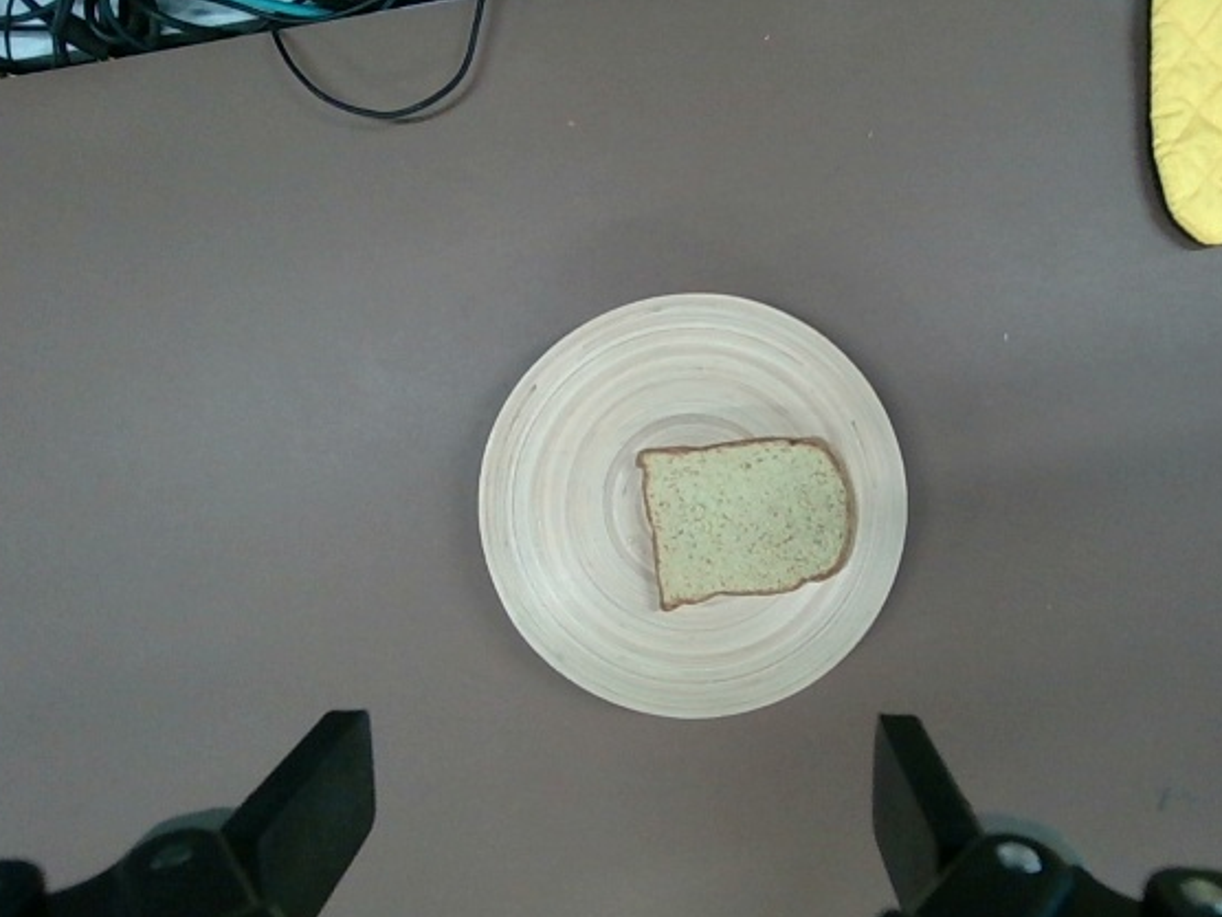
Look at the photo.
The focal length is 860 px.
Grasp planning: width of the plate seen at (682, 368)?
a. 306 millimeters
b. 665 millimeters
a.
